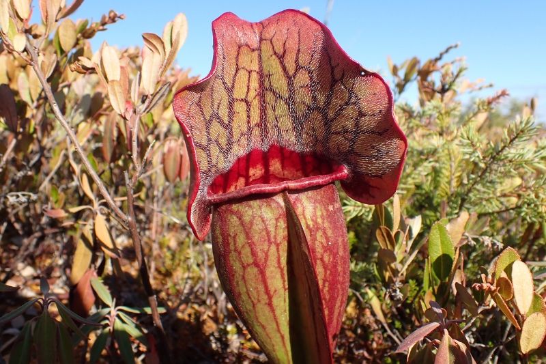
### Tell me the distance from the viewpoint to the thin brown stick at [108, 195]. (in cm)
The distance between the lens and the thin brown stick at [108, 195] is 23.4 cm.

